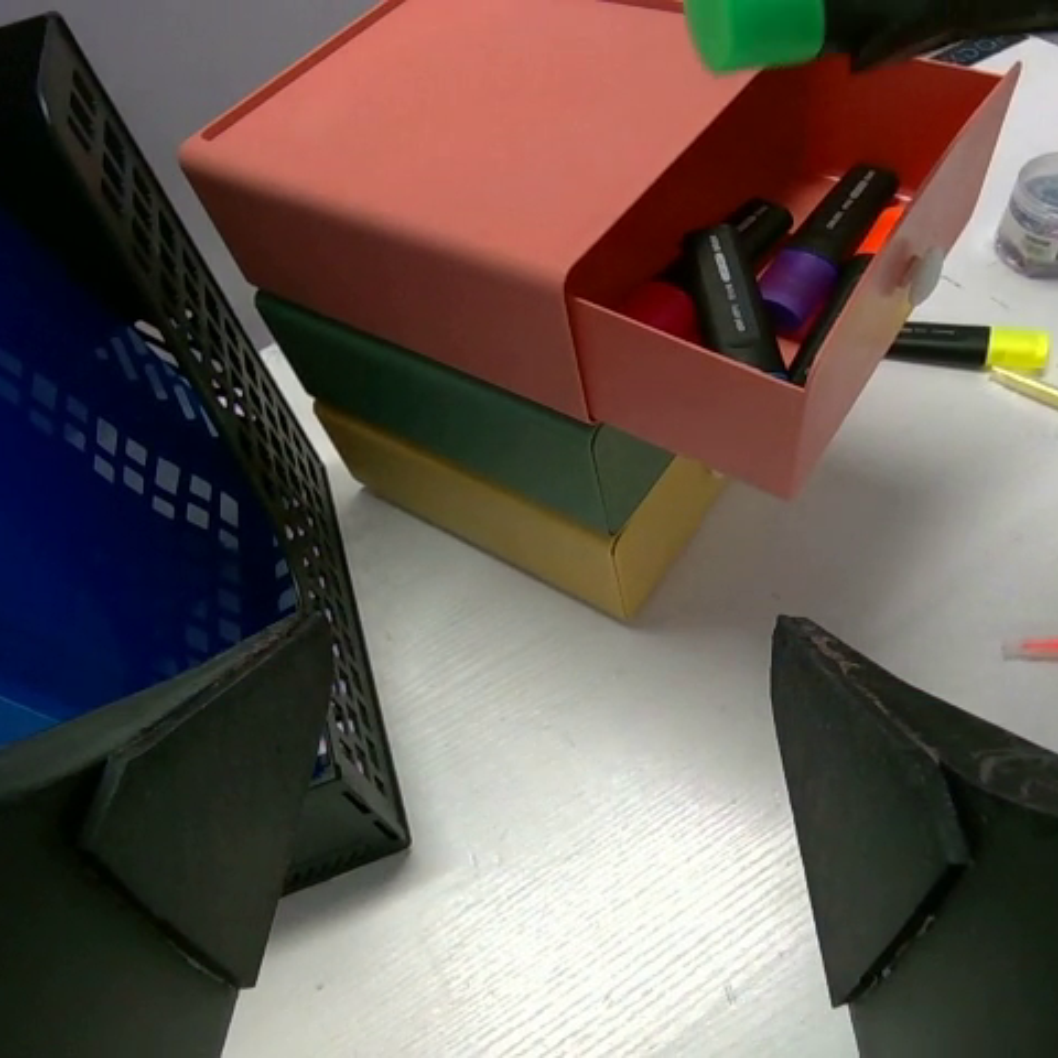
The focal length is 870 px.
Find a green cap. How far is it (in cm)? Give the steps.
Pixel: (739, 34)
Opposite edges: (693, 36), (825, 36)
Apparent size = 825 - 693 = 132 px
Actual size ≈ 3.5 cm
Distance = focal length * actual size / apparent size = 870 * 3.5 / 132 = 23.1 cm
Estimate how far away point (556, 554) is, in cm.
42.8
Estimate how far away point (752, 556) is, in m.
0.463
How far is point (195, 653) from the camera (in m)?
0.386
